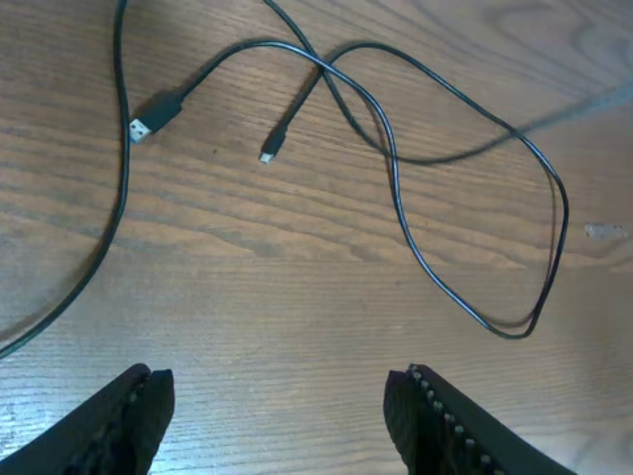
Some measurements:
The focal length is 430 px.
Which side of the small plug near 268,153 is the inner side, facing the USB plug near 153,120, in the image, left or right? left
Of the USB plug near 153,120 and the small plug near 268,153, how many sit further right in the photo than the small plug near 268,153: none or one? none
